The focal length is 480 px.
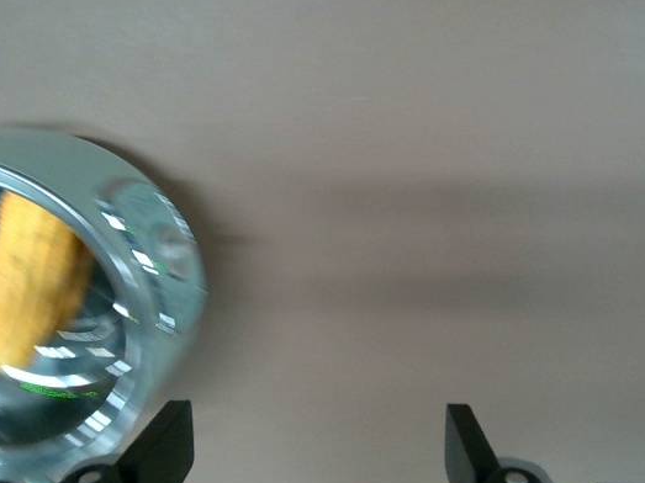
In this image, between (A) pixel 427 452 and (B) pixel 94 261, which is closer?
(B) pixel 94 261

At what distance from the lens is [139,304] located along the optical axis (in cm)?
31.2

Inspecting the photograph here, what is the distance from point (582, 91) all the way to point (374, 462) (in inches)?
16.31

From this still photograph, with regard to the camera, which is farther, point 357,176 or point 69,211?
point 357,176

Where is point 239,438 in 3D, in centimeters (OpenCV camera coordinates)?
(-8.5, 20.2, 49.4)

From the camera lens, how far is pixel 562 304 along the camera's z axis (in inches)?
17.51

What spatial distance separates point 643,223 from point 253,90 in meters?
0.371

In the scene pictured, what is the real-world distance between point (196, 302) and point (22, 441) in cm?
15.8

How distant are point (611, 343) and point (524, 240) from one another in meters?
0.147

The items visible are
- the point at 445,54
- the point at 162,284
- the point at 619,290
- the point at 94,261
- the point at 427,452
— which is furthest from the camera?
the point at 427,452

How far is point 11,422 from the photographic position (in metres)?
0.376

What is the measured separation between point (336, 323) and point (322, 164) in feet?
0.497

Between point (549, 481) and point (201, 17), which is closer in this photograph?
point (201, 17)

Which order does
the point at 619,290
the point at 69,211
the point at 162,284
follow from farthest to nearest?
the point at 619,290 → the point at 162,284 → the point at 69,211

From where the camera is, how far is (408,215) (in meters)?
0.425

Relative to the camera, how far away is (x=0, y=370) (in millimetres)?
371

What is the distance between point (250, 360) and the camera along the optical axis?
0.469 meters

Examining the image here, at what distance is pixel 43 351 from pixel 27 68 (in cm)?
22.7

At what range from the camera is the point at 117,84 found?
0.402 meters

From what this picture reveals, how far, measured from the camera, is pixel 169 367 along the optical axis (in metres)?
0.371

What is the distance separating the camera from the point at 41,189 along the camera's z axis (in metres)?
0.297

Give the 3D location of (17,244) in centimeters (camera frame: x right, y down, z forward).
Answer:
(-21.0, 0.2, 34.3)

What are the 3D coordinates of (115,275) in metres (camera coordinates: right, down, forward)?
(-0.130, 0.021, 0.308)
